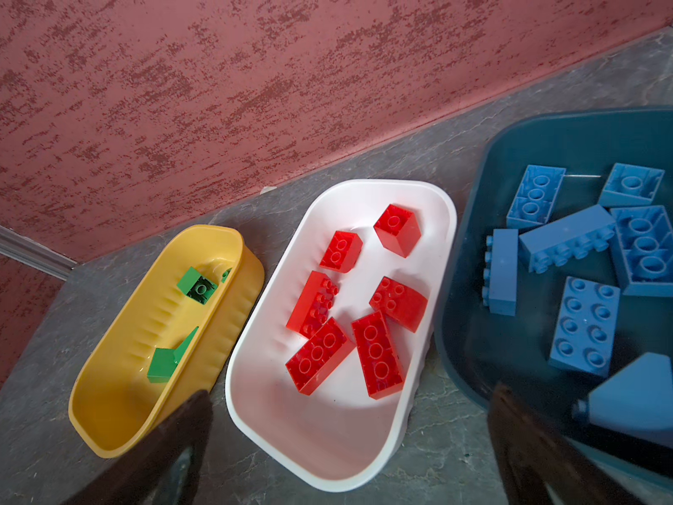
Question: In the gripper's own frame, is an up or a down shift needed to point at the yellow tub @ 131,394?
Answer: Move down.

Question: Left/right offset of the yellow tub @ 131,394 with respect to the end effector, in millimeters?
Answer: Maybe 277 millimeters to the left.

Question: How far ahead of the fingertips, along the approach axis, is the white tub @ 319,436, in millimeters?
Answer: The white tub @ 319,436: 90 millimeters.

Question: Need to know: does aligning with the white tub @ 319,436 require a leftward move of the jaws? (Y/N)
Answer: Y

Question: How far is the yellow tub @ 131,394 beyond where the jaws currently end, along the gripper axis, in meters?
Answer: About 0.189 meters.

